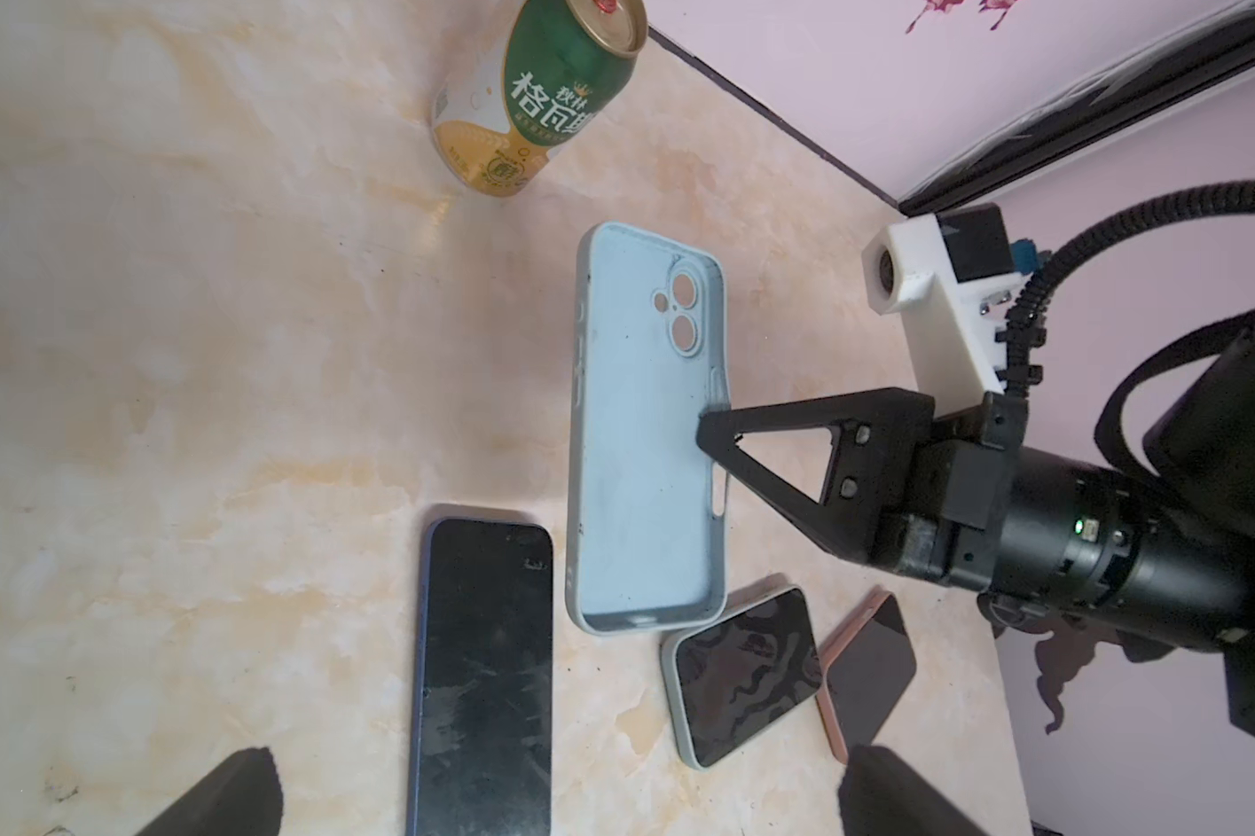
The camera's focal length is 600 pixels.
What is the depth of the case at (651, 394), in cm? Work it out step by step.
Real size ≈ 15.1 cm
Edges: (644, 629), (657, 235)
Apparent size = √((657 − 644)² + (629 − 235)²) = 394 px
Depth = focal length × real size / apparent size = 600 × 15.1 / 394 = 23.0 cm
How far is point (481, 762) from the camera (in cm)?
27.0
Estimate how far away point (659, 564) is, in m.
0.245
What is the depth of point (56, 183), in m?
0.223
